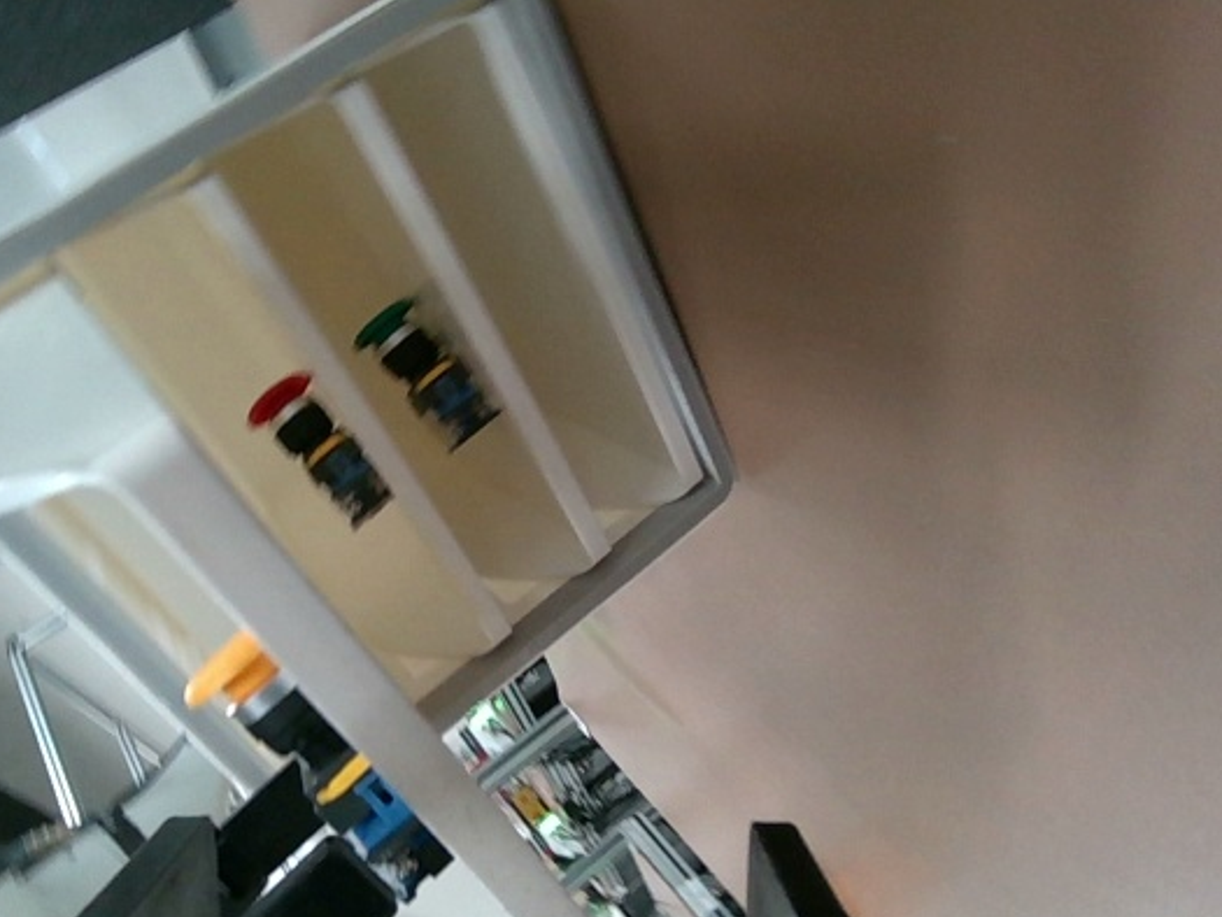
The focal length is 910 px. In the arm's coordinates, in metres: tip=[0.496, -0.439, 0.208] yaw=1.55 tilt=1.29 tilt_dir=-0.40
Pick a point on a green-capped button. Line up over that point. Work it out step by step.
Green-capped button: at (417, 371)
Where the gripper would land: (1184, 262)
Error right in the picture ≈ -0.223 m
Error up in the picture ≈ -0.224 m
Picture right, in the arm's axes = (cos(yaw), sin(yaw)) = (cos(1.55), sin(1.55)) = (0.021, 1.000)
Picture up, in the arm's axes = (-sin(yaw), cos(yaw)) = (-1.000, 0.021)
Move = error right × picture right + error up × picture up = -0.223 × (0.021, 1.000) + (-0.224) × (-1.000, 0.021) = (0.219, -0.228) m
Target = tip + move = (0.496, -0.439) + (0.219, -0.228) = (0.715, -0.667) m
Distance to move = √(0.219² + (-0.228)²) = 0.316 m
Lined up already (within 0.02 m)? 0.316 ≥ 0.02, so no
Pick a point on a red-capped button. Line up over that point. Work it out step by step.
Red-capped button: at (315, 438)
Where the gripper would land: (1184, 262)
Error right in the picture ≈ -0.218 m
Error up in the picture ≈ -0.212 m
Picture right, in the arm's axes = (cos(yaw), sin(yaw)) = (cos(1.55), sin(1.55)) = (0.021, 1.000)
Picture up, in the arm's axes = (-sin(yaw), cos(yaw)) = (-1.000, 0.021)
Move = error right × picture right + error up × picture up = -0.218 × (0.021, 1.000) + (-0.212) × (-1.000, 0.021) = (0.207, -0.222) m
Target = tip + move = (0.496, -0.439) + (0.207, -0.222) = (0.703, -0.661) m
Distance to move = √(0.207² + (-0.222)²) = 0.304 m
Lined up already (within 0.02 m)? 0.304 ≥ 0.02, so no
